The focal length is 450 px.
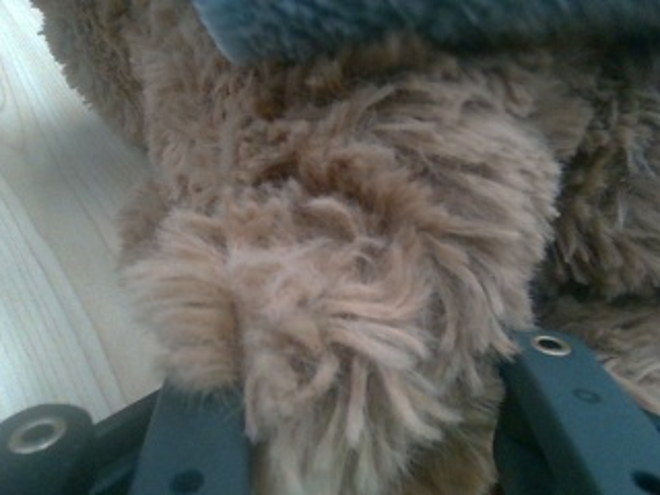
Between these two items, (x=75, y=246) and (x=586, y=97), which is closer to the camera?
(x=586, y=97)

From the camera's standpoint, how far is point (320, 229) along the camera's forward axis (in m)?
0.07

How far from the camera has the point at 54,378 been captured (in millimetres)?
125

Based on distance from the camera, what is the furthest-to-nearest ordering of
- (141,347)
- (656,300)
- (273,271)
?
(141,347), (656,300), (273,271)

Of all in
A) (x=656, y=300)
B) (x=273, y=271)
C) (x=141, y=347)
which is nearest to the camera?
(x=273, y=271)

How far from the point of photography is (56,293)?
145mm

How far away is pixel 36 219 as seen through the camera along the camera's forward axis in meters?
0.17

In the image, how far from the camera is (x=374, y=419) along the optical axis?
65mm

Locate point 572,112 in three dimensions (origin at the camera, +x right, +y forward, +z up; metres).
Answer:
(0.043, 0.081, 0.024)

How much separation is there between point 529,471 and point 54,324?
13.5 cm

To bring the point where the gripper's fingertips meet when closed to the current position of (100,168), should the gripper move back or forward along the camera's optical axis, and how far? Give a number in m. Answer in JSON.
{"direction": "forward", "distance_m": 0.083}

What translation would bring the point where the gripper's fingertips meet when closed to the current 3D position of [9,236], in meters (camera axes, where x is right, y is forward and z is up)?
(-0.122, 0.046, 0.011)

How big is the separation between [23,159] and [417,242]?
7.70 inches

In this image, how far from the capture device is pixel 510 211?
7.0cm

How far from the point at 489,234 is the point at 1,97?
0.852 ft

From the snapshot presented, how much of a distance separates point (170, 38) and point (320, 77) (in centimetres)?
3.5

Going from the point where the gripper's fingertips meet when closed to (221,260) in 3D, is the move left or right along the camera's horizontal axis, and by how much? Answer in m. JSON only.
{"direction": "left", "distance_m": 0.022}

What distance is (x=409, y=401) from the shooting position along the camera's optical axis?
0.07m

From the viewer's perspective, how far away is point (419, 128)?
0.234 ft

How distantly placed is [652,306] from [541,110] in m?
0.06

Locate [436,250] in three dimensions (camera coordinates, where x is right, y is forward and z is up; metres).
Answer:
(0.016, 0.069, 0.000)

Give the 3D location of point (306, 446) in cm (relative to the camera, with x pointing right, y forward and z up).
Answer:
(-0.3, 6.2, -2.8)

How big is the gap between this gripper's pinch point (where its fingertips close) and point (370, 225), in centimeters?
4.3

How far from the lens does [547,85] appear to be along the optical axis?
78mm

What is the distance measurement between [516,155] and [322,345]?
1.68 inches

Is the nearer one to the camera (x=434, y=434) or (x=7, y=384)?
(x=434, y=434)
